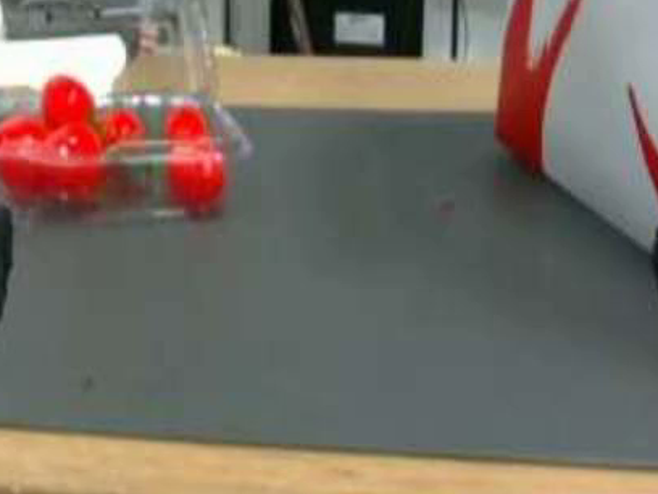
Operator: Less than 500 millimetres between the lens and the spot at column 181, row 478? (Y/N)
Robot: Y.
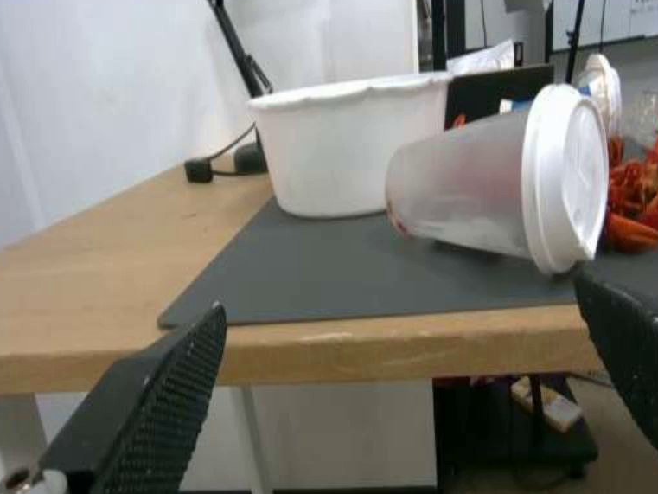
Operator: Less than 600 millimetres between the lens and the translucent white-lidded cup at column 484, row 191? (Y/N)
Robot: Y.
